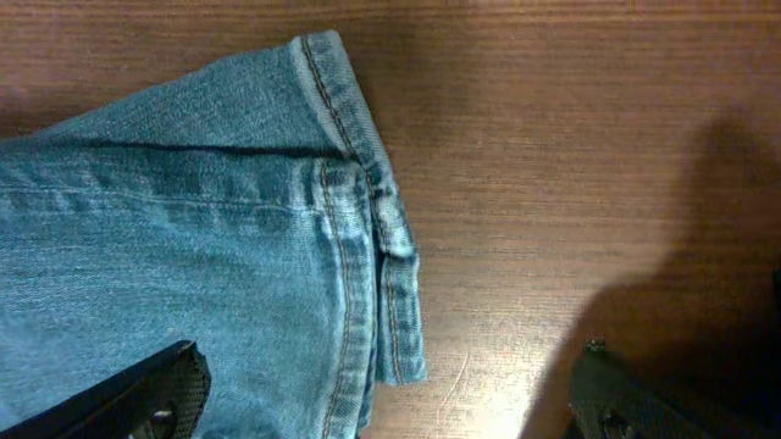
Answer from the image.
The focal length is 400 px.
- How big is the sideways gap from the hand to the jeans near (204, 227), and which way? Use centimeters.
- 7.0 centimeters to the left or so.
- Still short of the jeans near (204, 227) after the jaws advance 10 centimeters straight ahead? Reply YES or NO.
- NO
